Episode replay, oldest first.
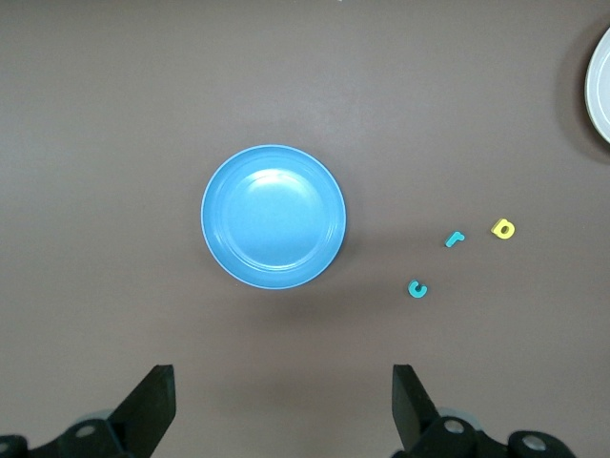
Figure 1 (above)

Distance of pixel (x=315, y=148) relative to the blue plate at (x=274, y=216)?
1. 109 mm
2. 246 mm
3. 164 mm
1
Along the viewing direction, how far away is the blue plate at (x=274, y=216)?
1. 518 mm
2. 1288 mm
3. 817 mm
1
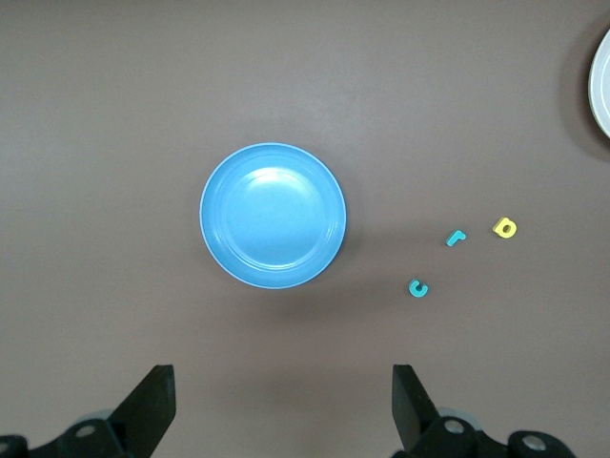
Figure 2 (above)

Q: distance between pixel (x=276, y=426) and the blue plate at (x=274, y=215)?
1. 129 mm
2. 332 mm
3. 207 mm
2
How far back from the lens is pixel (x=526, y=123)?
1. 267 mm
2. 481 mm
2
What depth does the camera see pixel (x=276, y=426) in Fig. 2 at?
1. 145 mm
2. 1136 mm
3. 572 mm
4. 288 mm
3
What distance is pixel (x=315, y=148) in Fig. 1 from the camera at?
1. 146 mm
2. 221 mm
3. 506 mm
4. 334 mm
3
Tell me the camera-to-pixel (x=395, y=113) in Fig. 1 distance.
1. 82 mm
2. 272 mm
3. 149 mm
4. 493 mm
4
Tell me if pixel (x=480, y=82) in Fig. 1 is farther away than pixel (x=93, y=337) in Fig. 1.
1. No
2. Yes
1
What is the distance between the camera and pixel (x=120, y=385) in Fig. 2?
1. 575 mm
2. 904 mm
1
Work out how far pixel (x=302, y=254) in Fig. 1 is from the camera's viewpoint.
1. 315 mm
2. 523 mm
2
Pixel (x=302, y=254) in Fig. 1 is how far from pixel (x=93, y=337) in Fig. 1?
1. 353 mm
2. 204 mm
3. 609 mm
1
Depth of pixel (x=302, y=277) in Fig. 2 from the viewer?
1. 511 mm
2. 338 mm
1
